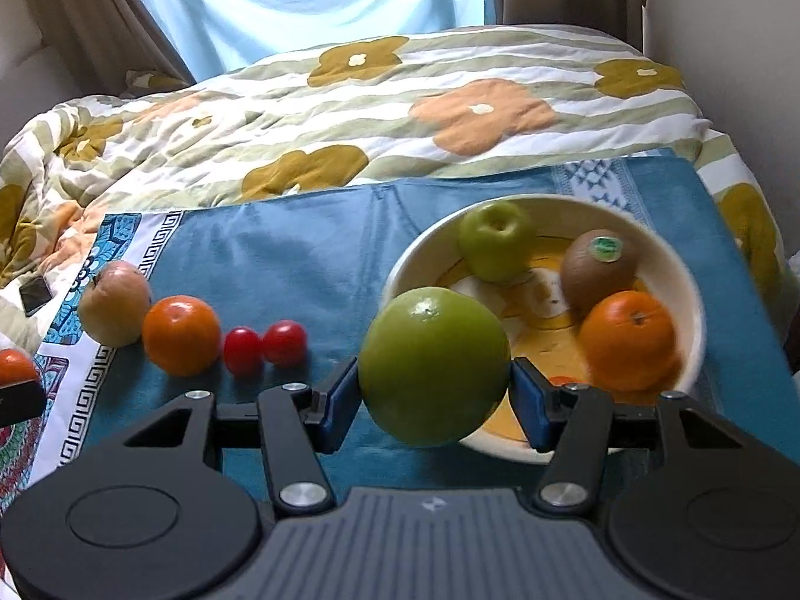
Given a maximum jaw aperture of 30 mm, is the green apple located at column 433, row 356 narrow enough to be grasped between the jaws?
Nope
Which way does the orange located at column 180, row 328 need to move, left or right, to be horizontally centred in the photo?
right
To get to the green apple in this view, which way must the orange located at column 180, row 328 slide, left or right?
right
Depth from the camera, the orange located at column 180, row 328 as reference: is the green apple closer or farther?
closer
